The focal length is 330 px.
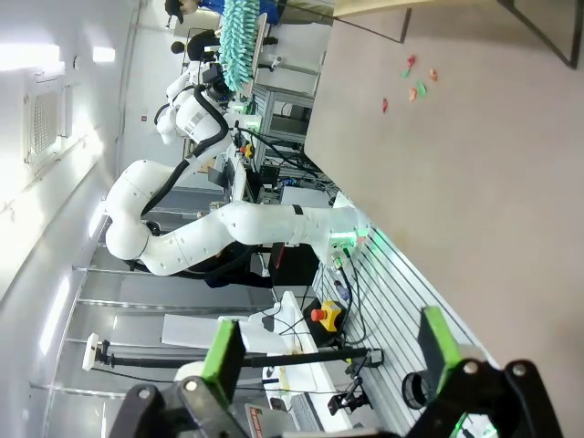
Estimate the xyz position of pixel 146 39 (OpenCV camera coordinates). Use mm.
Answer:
(-2039, -2766, 4066)

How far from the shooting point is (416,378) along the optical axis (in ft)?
1.82

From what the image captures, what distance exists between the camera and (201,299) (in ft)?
13.07

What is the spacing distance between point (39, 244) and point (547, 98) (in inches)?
131.74

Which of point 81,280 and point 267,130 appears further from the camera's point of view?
point 81,280

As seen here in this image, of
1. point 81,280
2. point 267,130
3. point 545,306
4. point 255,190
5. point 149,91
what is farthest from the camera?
point 149,91

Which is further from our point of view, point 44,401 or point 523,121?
point 44,401

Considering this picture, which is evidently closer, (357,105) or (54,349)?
(357,105)

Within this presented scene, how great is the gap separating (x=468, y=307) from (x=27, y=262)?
307.1 centimetres

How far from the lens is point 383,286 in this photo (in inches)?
31.84

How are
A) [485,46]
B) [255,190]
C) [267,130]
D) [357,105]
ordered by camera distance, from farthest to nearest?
1. [255,190]
2. [267,130]
3. [357,105]
4. [485,46]

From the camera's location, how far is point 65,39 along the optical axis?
231.7 centimetres

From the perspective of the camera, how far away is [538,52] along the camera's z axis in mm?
277

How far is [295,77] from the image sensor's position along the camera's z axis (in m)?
2.16

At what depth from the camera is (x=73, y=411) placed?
2258 millimetres

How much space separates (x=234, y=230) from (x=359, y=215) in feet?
1.15

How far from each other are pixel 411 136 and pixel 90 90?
389.3 centimetres

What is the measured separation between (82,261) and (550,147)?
419.2cm

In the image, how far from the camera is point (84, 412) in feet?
7.55

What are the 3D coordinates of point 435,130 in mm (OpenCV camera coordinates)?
(244, -157, 484)

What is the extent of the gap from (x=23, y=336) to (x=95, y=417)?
97.8cm

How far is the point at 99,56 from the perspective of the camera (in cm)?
322.7

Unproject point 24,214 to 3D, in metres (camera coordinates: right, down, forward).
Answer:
(-2.081, -0.098, 2.075)
